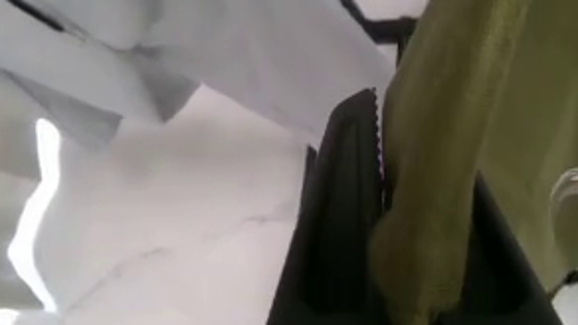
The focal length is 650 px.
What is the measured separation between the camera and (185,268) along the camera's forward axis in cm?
118.2

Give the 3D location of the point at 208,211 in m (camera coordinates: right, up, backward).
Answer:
(-0.143, -0.087, -1.188)

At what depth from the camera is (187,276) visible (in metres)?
1.177

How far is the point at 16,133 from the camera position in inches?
51.21

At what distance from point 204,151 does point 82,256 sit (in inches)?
12.77

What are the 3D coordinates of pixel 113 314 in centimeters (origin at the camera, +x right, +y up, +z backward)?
(-32.1, -27.9, -122.3)

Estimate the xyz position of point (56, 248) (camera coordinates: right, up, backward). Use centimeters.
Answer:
(-46.1, -17.0, -131.7)

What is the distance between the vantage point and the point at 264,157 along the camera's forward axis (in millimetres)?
1163

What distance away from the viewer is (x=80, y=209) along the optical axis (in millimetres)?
1315

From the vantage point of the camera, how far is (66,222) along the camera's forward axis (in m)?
1.322

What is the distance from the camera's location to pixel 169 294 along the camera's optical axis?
1.184 metres

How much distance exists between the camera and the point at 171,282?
1.187 m

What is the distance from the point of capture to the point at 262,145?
1170 millimetres
